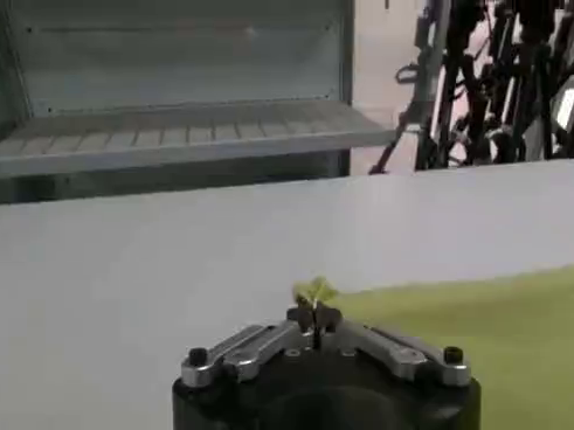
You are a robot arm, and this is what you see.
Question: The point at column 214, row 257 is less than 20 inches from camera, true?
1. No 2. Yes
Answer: 2. Yes

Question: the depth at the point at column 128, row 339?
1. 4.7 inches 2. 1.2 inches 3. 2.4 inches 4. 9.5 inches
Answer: 4. 9.5 inches

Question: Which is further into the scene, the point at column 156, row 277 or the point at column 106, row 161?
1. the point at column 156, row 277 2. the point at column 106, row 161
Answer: 2. the point at column 106, row 161

